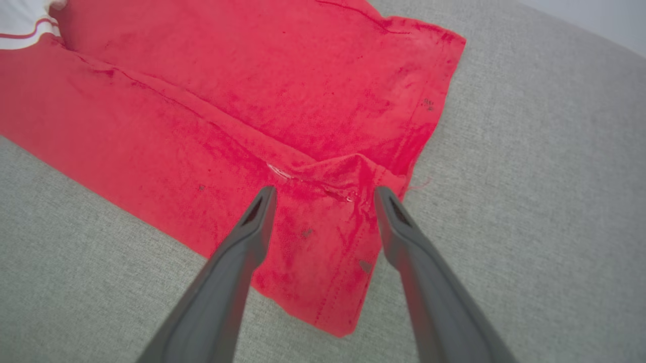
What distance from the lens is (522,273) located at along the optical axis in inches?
6.17

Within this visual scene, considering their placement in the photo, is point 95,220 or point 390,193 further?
point 95,220

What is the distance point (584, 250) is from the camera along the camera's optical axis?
16.3 cm

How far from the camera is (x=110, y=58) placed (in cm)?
19.1

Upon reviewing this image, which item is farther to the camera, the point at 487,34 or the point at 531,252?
the point at 487,34

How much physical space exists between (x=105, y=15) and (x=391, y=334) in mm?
339

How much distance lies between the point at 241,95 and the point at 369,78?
9.8 centimetres

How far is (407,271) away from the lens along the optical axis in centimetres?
7.4

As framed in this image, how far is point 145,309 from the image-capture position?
5.79 inches

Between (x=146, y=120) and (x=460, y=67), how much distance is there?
0.250 metres

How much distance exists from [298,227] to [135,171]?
117 millimetres

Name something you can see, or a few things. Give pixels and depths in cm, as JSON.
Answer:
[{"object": "garment", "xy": [323, 101], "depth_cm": 18.3}]

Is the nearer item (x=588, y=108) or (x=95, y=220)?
(x=95, y=220)

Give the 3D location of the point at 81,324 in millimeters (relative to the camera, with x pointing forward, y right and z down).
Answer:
(146, -151, 92)

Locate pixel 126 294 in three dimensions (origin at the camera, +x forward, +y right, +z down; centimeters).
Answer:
(14.9, -12.1, 7.3)

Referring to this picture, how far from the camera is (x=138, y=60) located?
191mm

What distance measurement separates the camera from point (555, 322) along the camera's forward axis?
0.492ft

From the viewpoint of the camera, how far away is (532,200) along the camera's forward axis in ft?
0.561
